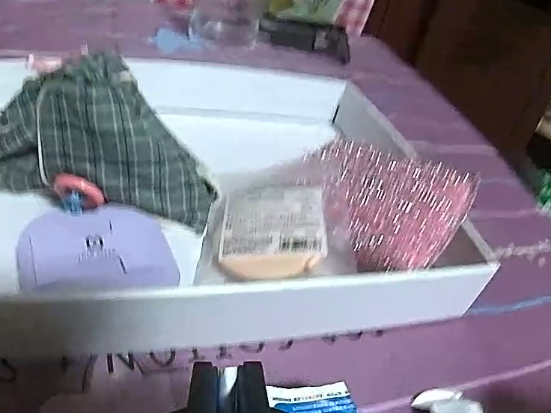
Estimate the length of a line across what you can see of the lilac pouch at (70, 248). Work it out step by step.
Real size ≈ 6.5 cm
Endpoints: (15, 250), (170, 247)
Size in the image = √((170 - 15)² + (250 - 247)²) = 155 px
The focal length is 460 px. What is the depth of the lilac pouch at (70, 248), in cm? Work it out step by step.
Depth = focal length · real size / size in the image = 460 · 6.5 / 155 = 19.3 cm
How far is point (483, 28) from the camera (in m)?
0.582
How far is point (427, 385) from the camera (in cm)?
19.5
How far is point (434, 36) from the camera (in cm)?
58.8
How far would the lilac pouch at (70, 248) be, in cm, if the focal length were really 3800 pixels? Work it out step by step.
Depth = focal length · real size / size in the image = 3800 · 6.5 / 155 = 159.4 cm
